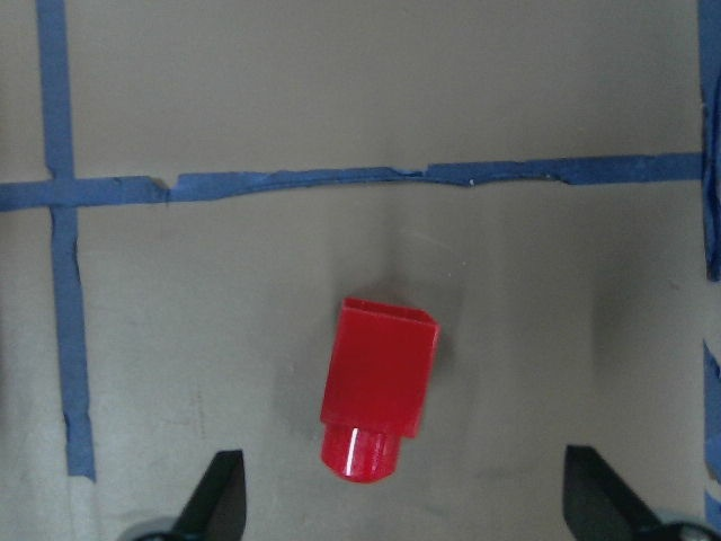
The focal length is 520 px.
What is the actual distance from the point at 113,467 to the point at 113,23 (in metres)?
0.161

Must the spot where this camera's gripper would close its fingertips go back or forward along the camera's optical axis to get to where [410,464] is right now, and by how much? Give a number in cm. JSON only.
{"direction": "forward", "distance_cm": 3.7}

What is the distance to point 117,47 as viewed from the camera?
185mm

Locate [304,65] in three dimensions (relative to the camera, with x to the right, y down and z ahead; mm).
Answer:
(-21, -73, 187)

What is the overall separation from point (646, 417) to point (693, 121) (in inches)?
4.38

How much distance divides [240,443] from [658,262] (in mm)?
169

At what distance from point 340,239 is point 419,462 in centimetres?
8.9

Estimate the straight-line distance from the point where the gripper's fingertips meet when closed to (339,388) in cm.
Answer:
2.8

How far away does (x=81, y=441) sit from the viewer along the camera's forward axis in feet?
0.635

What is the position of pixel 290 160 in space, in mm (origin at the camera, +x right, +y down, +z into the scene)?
(-26, -40, 189)

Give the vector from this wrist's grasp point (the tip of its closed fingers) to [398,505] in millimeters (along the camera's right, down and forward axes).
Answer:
(2, 31, 37)

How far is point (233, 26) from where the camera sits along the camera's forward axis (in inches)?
7.30

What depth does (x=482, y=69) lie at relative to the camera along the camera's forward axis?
0.617ft

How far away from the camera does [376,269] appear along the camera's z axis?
19.2 cm

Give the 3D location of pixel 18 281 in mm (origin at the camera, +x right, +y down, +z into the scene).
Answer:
(-125, 4, 189)

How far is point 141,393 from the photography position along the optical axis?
19.3 centimetres

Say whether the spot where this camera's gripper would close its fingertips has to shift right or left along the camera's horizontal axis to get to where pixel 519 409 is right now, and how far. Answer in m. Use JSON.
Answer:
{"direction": "right", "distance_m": 0.047}

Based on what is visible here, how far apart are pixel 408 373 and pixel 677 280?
11.1 centimetres

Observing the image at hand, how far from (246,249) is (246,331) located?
30mm

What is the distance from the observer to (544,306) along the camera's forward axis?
19.4 cm

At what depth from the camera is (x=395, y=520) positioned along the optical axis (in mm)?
198

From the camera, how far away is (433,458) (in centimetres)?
19.7
